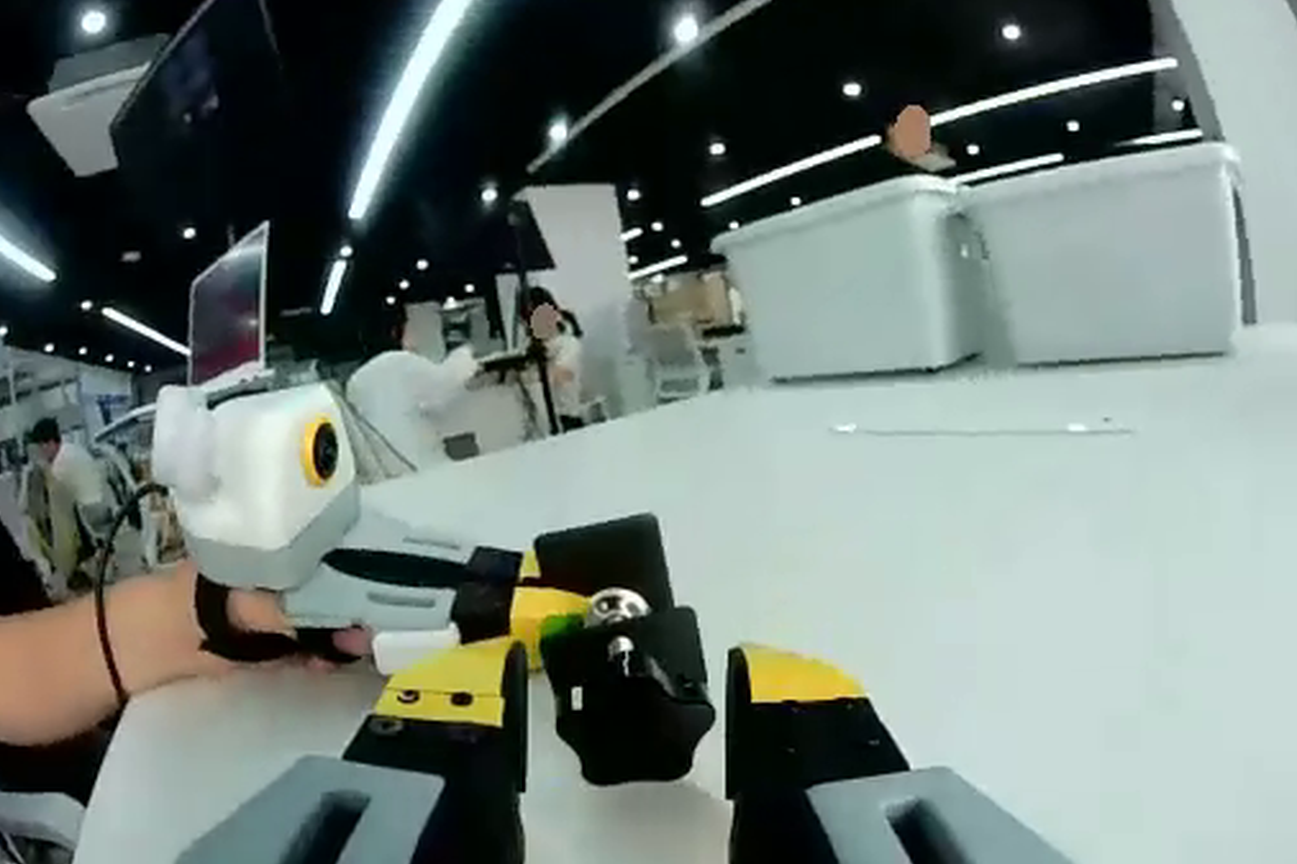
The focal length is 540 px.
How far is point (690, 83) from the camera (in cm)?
366.6
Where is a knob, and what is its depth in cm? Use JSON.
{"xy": [629, 711], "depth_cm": 9.6}
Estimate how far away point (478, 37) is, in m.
2.646
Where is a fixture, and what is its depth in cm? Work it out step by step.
Pixel: (603, 552)
Endpoints: (539, 584), (665, 560)
Size in pixels = sqrt((665 - 539)^2 + (584 - 560)^2) = 128 px
Actual size ≈ 5.0 cm
Distance from the camera = focal length * actual size / size in pixels = 540 * 5.0 / 128 = 21.1 cm
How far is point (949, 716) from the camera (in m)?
0.116
